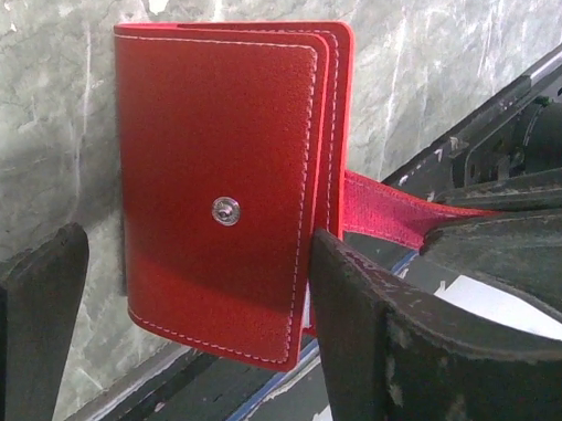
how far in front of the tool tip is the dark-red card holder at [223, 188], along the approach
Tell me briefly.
Roughly 0.3 in ahead of the tips.
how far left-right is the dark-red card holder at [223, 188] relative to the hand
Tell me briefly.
About 0.3 in right, I think.
